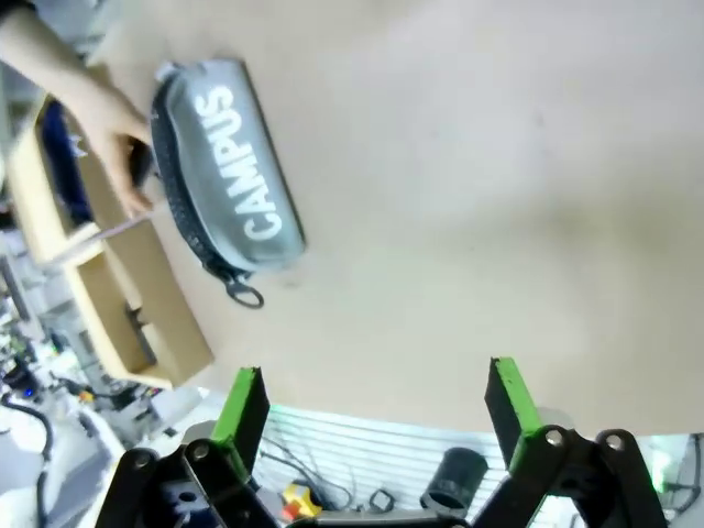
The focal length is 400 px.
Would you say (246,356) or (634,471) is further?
(246,356)

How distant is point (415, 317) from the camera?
1.169 ft

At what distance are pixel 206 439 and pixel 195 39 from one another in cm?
40.7

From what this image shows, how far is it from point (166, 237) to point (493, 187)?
438 mm

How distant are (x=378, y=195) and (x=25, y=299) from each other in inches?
85.06

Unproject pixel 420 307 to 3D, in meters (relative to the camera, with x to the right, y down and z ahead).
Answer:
(0.060, 0.031, 0.349)

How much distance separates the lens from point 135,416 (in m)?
2.146

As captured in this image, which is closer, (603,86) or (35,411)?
(603,86)

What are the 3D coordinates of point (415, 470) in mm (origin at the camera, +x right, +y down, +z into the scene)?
(115, 363, 668)

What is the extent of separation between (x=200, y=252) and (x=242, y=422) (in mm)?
247

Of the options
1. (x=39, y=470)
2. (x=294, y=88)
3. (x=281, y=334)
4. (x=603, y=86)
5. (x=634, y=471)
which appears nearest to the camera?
(x=634, y=471)

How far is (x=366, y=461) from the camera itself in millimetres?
734

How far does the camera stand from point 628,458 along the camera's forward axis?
84 mm

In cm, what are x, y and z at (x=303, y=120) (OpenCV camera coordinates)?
(-4.3, -13.3, 33.2)

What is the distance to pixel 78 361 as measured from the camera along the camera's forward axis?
1.766 m

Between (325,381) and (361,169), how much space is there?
258 millimetres

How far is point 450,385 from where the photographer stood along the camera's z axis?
1.205ft

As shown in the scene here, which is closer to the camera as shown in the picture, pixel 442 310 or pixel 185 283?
pixel 442 310

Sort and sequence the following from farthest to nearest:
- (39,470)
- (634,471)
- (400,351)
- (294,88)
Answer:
(39,470)
(400,351)
(294,88)
(634,471)

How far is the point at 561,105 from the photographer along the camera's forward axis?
0.734ft

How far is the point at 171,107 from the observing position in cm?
31.0

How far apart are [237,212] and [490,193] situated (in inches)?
8.75

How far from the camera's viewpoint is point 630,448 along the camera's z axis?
87 mm
